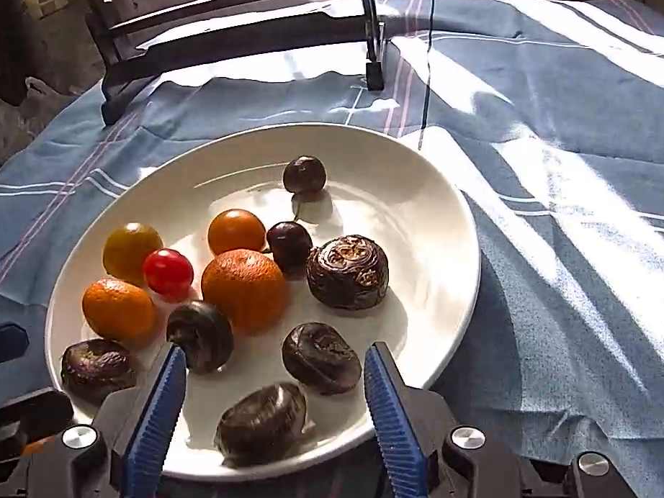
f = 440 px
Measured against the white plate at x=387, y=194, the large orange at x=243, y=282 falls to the left in the image.
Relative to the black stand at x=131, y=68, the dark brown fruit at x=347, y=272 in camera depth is closer.
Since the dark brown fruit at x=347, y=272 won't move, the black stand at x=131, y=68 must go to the right in the image to meet it.
